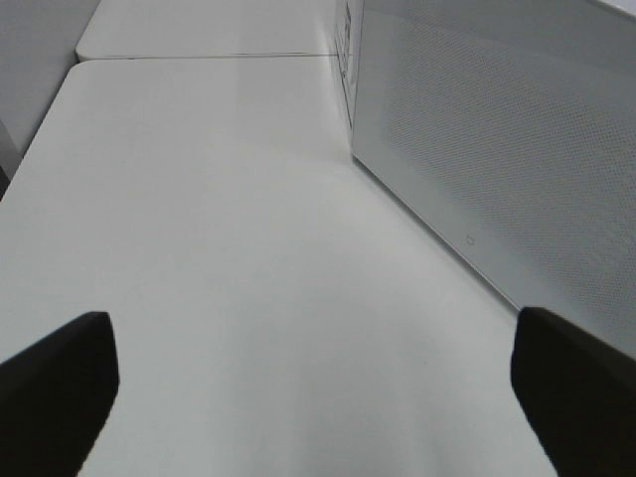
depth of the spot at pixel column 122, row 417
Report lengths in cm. Around 33.5 cm
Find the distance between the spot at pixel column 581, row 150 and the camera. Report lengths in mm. Around 275 mm
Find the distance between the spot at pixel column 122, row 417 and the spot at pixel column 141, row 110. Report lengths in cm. Around 36.6 cm
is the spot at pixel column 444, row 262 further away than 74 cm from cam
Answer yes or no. No
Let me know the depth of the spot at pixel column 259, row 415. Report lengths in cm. Around 33.2 cm
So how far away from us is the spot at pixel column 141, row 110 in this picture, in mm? Around 580 mm
